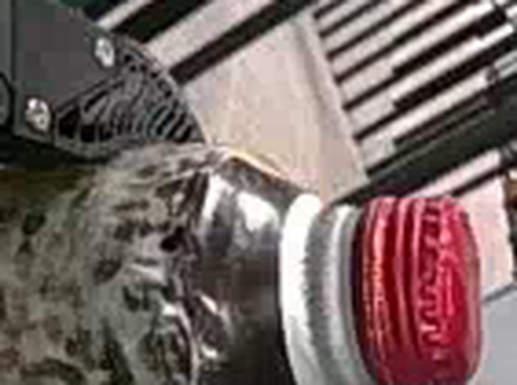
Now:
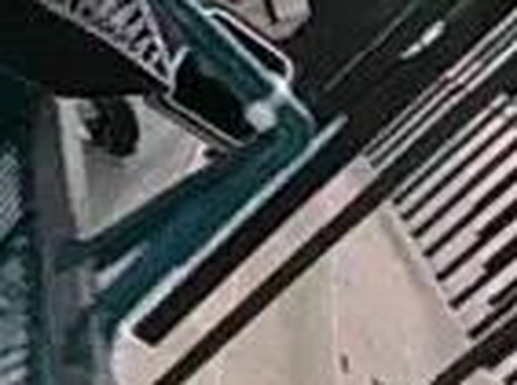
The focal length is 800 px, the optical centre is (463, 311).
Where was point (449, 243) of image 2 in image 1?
[362, 73]
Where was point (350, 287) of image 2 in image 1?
[247, 105]
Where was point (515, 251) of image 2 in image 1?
[428, 94]
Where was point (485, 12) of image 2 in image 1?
out of view
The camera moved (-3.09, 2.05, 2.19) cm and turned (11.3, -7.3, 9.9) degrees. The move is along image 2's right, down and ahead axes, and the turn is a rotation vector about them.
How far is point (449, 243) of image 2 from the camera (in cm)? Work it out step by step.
In image 1: (362, 73)
Lens distortion: small
Without the rotation = (362, 73) rotated by (-11.3, 7.3, -9.9) degrees = (442, 249)
Disparity in x = 442 - 449 = -7 px, too small to triangulate
Depth by eye ~ 378.1 cm
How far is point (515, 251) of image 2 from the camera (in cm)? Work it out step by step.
In image 1: (428, 94)
Lens distortion: small
Without the rotation = (428, 94) rotated by (-11.3, 7.3, -9.9) degrees = (507, 256)
Disparity in x = 507 - 515 = -8 px, too small to triangulate
Depth by eye ~ 369.5 cm
